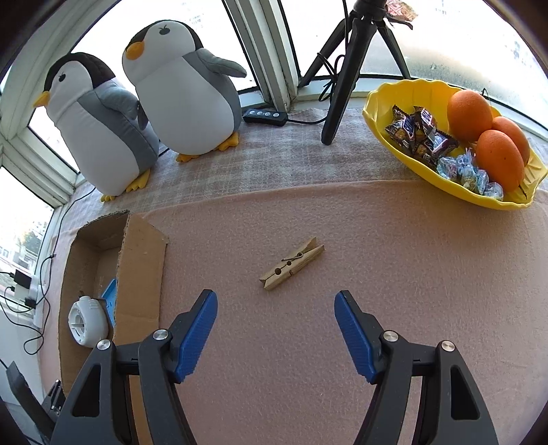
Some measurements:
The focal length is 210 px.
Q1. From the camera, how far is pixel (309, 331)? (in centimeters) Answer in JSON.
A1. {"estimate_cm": 15.5}

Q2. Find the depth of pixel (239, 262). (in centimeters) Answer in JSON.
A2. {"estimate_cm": 19.4}

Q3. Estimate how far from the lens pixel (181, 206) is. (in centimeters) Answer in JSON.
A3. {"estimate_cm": 24.4}

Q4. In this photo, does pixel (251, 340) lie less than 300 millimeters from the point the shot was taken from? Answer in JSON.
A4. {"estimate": true}

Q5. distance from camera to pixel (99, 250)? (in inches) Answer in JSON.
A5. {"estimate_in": 9.9}

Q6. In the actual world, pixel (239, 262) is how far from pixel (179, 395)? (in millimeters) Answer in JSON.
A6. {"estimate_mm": 154}

